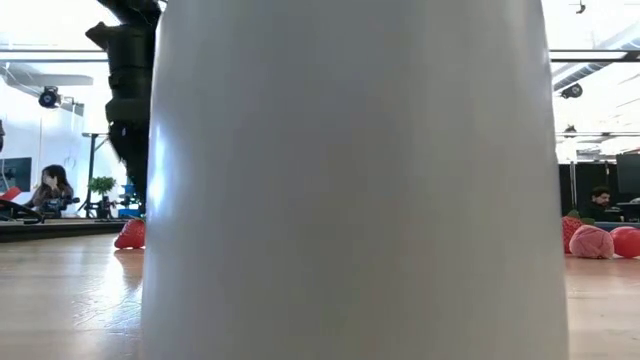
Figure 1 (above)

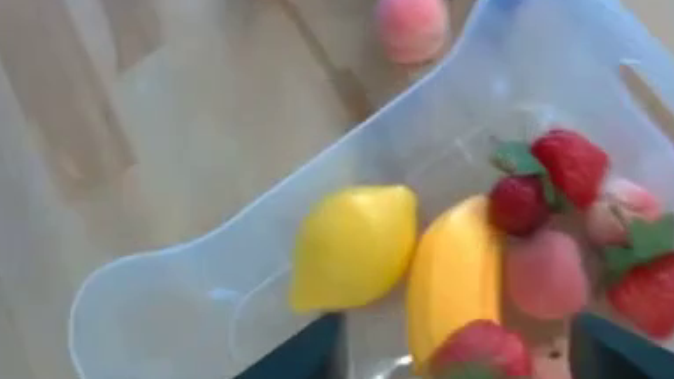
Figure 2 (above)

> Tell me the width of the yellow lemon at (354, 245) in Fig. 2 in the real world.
4.6 centimeters
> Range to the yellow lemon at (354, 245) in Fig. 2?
21.0 centimeters
